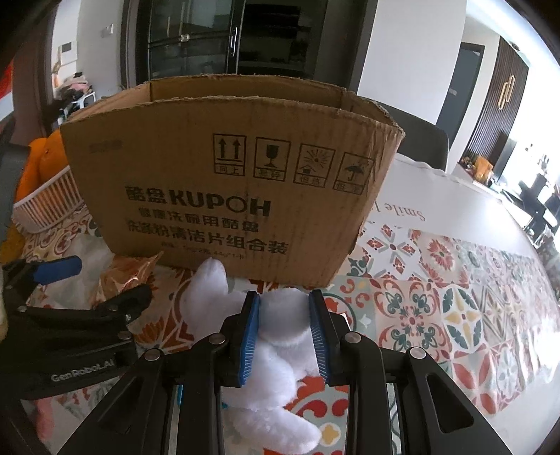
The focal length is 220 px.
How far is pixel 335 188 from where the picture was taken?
11.4 cm

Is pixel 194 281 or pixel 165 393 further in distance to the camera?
pixel 194 281

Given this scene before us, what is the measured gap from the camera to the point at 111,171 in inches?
4.45

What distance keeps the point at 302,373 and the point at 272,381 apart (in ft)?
0.080

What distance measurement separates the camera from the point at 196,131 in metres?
0.097

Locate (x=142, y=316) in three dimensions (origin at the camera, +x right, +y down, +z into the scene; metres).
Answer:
(-0.121, 0.076, 0.151)

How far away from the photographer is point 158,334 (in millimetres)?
144

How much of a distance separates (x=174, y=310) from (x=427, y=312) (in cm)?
25.2

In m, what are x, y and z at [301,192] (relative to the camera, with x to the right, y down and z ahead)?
(0.012, -0.019, 0.118)

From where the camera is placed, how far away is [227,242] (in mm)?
154

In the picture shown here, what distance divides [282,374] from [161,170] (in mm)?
134

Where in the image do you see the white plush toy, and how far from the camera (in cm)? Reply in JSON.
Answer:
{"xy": [276, 345], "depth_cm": 10.4}

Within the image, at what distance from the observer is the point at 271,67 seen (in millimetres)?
2369

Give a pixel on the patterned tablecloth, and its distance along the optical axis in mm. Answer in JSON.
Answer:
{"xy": [440, 297], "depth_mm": 198}

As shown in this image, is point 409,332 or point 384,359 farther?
point 409,332

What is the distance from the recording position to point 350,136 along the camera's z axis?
0.093m

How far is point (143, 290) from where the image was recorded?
0.124m

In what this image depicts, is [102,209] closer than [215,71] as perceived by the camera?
Yes

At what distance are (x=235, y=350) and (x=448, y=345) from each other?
0.749 ft

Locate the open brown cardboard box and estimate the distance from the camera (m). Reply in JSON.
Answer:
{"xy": [238, 187], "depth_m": 0.120}
